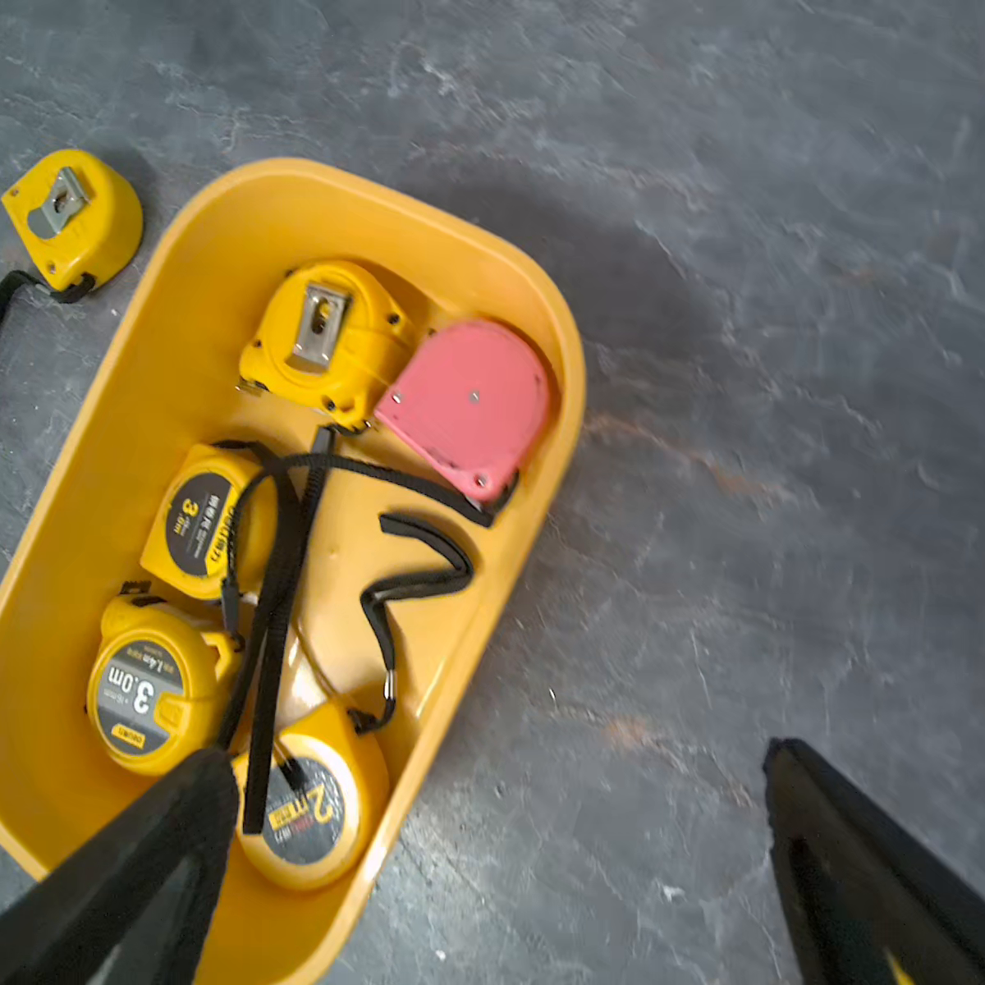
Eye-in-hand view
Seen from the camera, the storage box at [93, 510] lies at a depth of 21.3 cm.
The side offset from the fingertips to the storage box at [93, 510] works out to 15.6 cm to the left.
